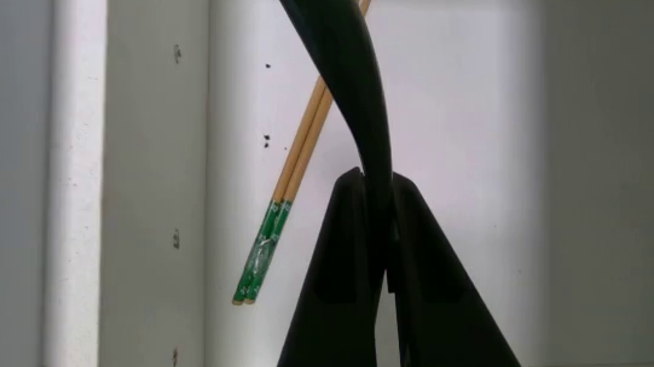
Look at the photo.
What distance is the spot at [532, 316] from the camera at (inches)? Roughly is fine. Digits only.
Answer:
10
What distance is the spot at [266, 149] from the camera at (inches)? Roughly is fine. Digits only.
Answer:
11
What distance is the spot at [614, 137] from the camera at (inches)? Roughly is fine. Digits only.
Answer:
10
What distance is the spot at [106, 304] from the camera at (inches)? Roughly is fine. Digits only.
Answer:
6
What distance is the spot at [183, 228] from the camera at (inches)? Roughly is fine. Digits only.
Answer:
9
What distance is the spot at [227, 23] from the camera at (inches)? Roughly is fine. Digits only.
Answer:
11
